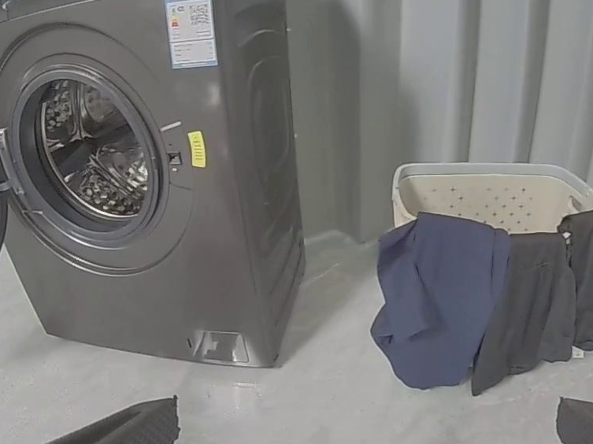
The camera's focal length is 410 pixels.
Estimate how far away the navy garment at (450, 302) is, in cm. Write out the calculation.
Physical size ≈ 18.4 cm
Edge pixels: (383, 296), (494, 307)
Apparent size = √((494 - 383)² + (307 - 296)²) = 112 px
Depth = focal length · physical size / apparent size = 410 · 18.4 / 112 = 67.4 cm
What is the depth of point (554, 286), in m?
0.639
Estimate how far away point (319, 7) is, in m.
1.023
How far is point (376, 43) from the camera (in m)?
1.009
